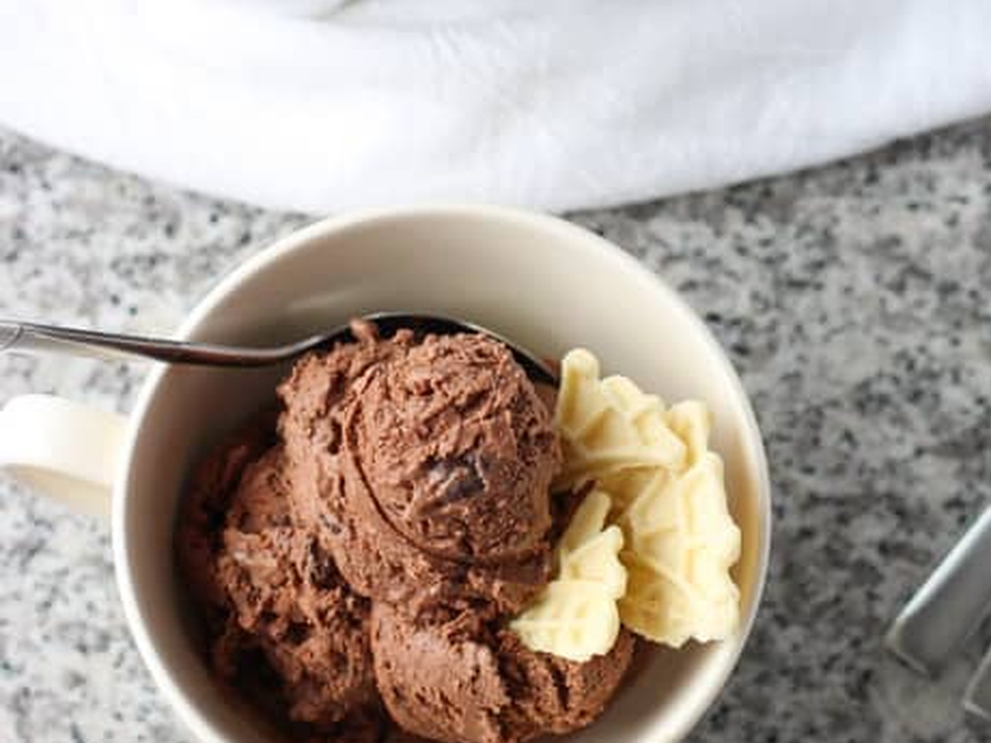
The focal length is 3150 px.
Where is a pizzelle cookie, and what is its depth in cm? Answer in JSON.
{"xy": [653, 502], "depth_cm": 63.5}
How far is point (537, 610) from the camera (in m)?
0.626
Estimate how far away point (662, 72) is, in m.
0.740
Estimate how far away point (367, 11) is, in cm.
73.3
